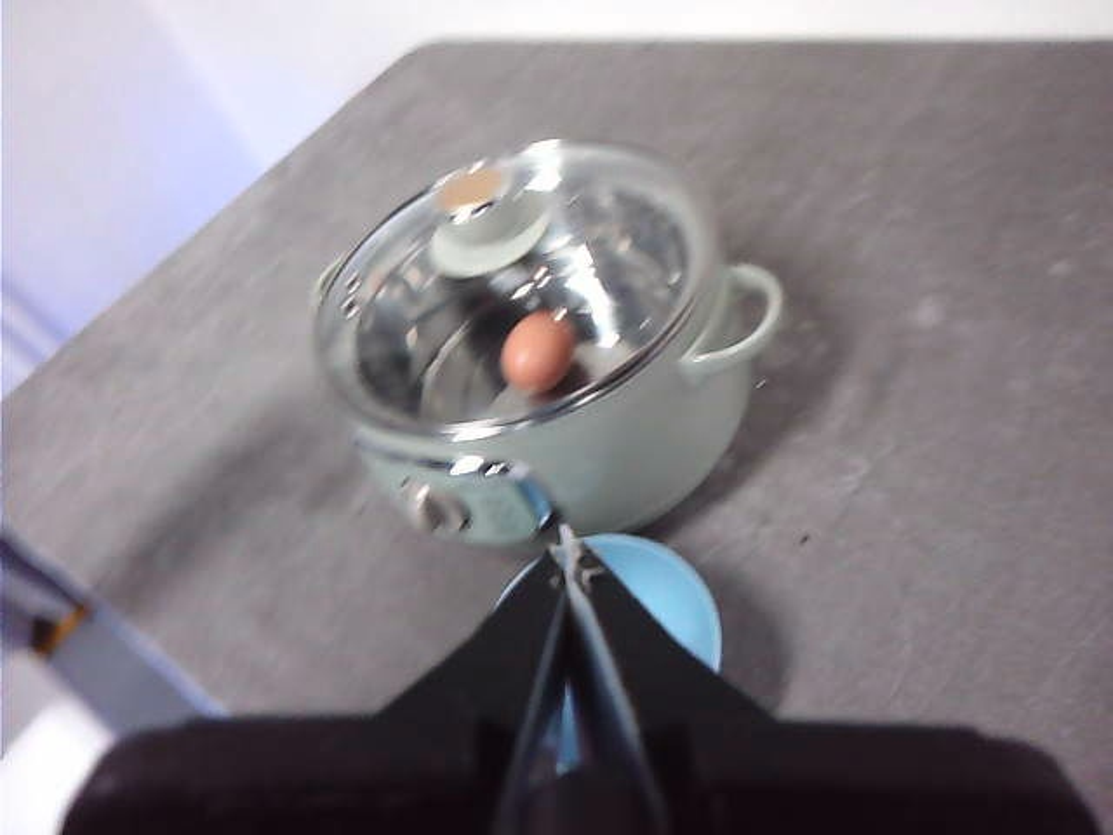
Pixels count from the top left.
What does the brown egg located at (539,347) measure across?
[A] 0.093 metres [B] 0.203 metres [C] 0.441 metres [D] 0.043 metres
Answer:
D
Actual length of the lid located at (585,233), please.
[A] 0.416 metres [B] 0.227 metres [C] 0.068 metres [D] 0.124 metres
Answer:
B
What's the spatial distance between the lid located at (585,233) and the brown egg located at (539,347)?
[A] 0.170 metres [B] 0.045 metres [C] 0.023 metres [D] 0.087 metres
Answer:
D
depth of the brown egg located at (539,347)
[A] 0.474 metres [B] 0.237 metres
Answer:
A
